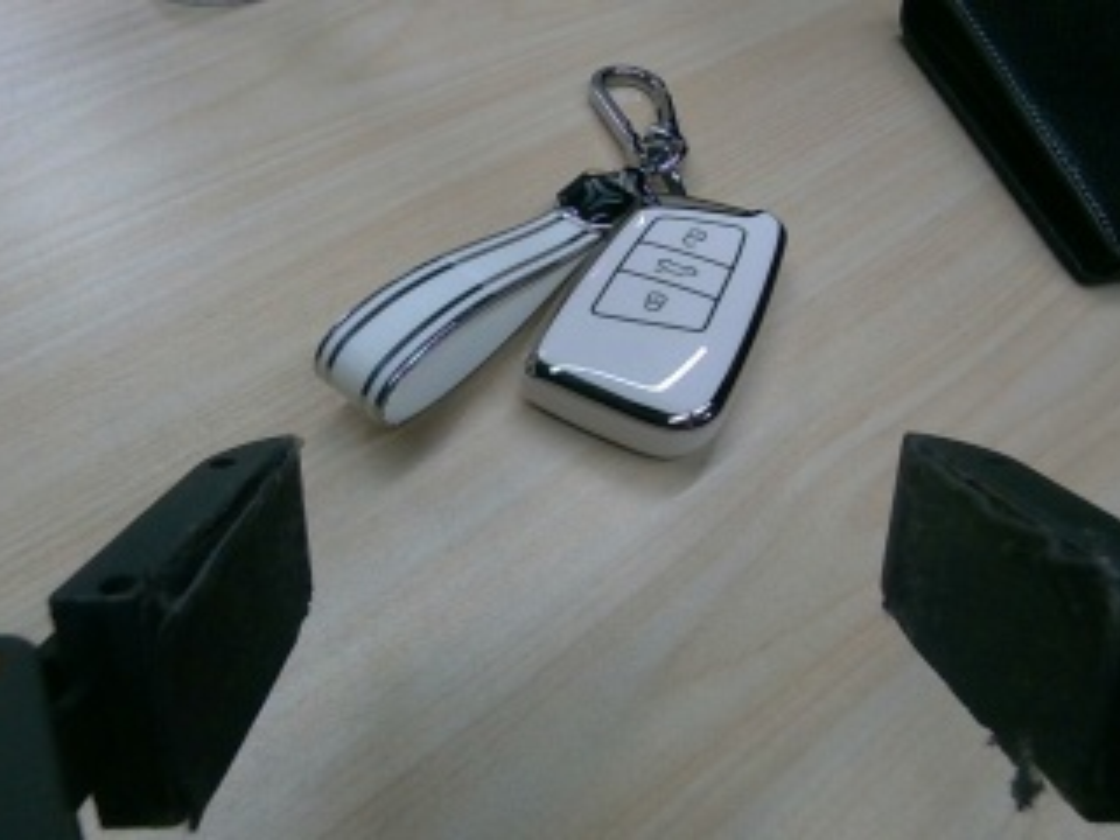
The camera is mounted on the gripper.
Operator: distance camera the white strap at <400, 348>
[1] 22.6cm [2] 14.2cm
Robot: 2
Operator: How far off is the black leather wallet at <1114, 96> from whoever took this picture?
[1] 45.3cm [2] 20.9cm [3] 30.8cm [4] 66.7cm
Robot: 2
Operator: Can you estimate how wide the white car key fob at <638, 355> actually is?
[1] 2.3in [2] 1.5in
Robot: 2
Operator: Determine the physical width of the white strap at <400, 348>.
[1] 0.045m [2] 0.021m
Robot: 2
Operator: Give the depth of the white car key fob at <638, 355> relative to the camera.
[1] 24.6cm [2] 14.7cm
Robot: 2
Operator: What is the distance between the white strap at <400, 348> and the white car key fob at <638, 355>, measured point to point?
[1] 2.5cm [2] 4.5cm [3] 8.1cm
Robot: 2
